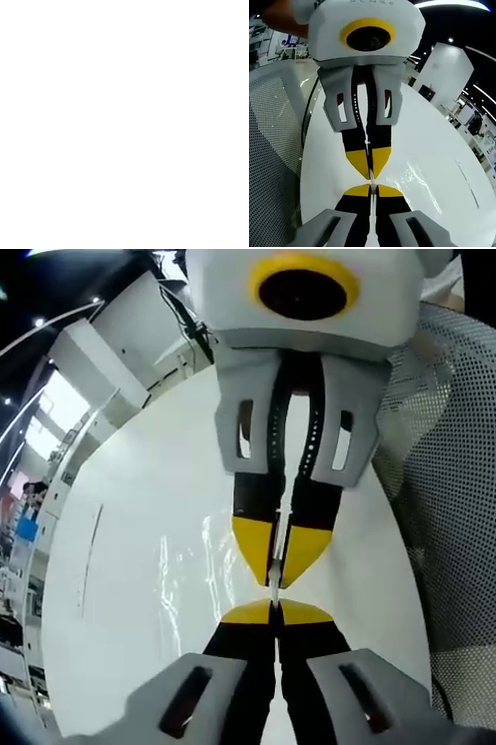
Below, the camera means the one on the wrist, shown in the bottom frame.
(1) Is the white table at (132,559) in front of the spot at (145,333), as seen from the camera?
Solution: Yes
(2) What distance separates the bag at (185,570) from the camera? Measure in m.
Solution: It's about 0.257 m away.
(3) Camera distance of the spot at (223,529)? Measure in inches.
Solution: Close to 10.2 in.
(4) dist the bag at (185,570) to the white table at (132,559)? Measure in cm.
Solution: About 13.3 cm apart.
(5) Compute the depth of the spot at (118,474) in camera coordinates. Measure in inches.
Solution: Its depth is about 21.4 in.
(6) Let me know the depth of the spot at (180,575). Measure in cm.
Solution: 25.6 cm, roughly.
